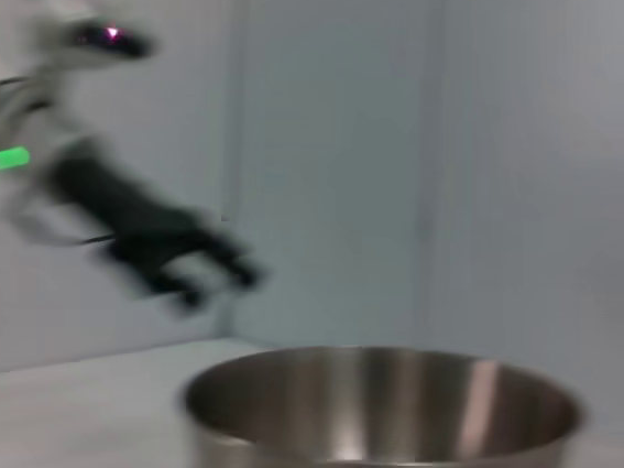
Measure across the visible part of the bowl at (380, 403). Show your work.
Real size: about 21.2 cm
Edge pixels: (185, 407), (580, 407)
Apparent size = 580 - 185 = 395 px
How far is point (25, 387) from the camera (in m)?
0.726
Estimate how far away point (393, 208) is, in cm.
74.5
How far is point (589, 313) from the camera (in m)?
0.572
